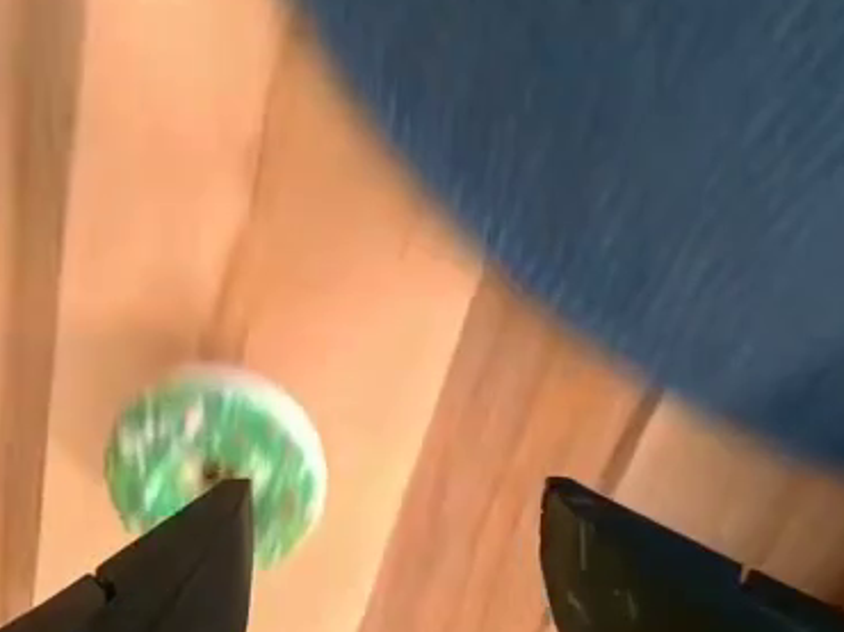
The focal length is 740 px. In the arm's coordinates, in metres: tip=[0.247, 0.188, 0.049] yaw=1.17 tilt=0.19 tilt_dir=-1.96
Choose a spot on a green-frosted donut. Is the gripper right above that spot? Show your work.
Green-frosted donut: pixel (213, 452)
Where the gripper would land: (428, 389)
Error right in the picture ≈ -0.038 m
Error up in the picture ≈ -0.007 m
Picture right, in the arm's axes = (cos(yaw), sin(yaw)) = (cos(1.17), sin(1.17)) = (0.390, 0.921)
Picture up, in the arm's axes = (-sin(yaw), cos(yaw)) = (-0.921, 0.390)
Move = error right × picture right + error up × picture up = -0.038 × (0.390, 0.921) + (-0.007) × (-0.921, 0.390) = (-0.008, -0.038) m
Target = tip + move = (0.247, 0.188) + (-0.008, -0.038) = (0.239, 0.150) m
Distance to move = √((-0.008)² + (-0.038)²) = 0.039 m
Lined up (within 0.02 m)? 0.039 ≥ 0.02, so no
